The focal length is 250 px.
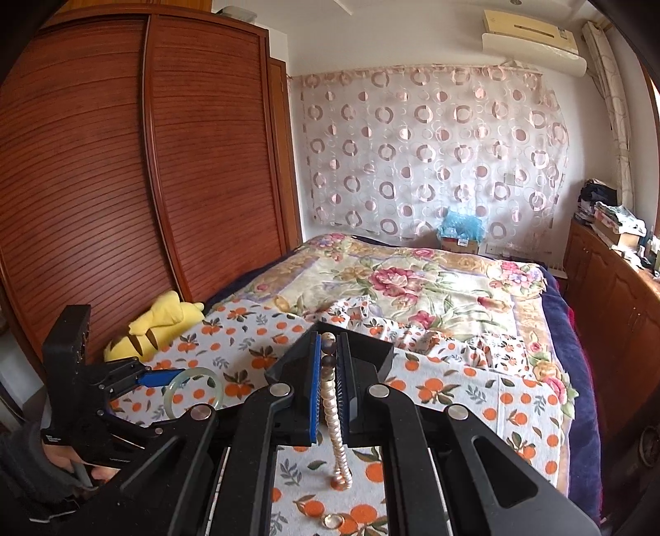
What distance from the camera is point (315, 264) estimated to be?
4.271 ft

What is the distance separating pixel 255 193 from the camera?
1224mm

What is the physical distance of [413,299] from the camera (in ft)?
3.29

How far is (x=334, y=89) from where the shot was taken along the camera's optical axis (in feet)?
5.70

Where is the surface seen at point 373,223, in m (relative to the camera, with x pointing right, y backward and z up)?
(0.390, -2.184, 0.479)

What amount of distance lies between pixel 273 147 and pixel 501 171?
5.312 feet

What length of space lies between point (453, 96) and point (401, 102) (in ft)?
1.37

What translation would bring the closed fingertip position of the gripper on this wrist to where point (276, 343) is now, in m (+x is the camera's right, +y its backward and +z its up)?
(-0.093, -0.305, -0.079)

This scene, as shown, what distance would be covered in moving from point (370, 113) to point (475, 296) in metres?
1.63

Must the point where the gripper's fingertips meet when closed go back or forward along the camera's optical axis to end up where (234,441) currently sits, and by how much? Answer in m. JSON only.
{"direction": "back", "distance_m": 0.074}

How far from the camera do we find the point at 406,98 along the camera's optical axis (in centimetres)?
154.0

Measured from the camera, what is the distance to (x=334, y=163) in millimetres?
2083

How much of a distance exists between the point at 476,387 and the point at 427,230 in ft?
6.16

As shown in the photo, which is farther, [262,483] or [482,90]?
[482,90]

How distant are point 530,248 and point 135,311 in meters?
2.49

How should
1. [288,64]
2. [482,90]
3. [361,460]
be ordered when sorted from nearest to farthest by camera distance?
[361,460] → [482,90] → [288,64]

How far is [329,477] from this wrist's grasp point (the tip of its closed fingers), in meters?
0.21

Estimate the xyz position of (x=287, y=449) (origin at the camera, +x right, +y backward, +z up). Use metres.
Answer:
(-0.050, -0.256, -0.209)

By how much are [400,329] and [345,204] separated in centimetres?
162.8

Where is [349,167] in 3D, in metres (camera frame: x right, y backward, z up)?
(0.176, -2.039, 0.954)

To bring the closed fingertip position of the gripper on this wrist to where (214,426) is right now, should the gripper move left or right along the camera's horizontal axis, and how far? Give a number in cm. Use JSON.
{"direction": "left", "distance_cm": 3.6}

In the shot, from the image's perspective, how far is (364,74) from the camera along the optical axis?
157.1cm

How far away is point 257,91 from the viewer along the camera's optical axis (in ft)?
3.39

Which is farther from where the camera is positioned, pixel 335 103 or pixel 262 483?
pixel 335 103

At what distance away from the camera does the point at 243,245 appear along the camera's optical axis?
1.22m

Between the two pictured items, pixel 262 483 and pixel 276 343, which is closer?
pixel 262 483

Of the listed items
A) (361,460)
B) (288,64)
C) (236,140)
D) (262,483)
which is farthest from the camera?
(288,64)
